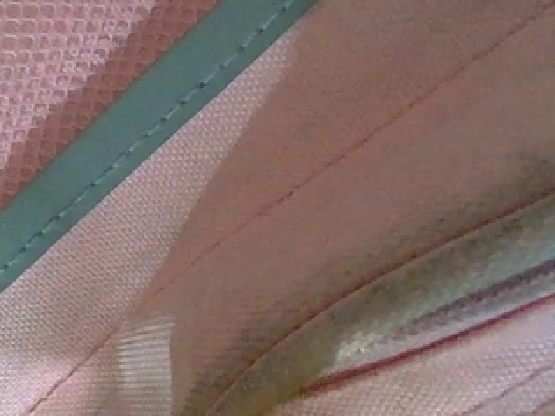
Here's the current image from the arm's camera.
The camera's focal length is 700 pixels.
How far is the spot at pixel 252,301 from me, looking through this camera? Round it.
about 9 cm
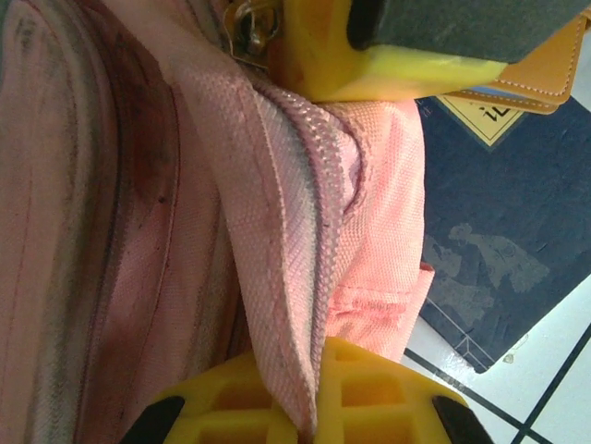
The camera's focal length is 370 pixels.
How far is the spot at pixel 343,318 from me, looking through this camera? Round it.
about 9 cm
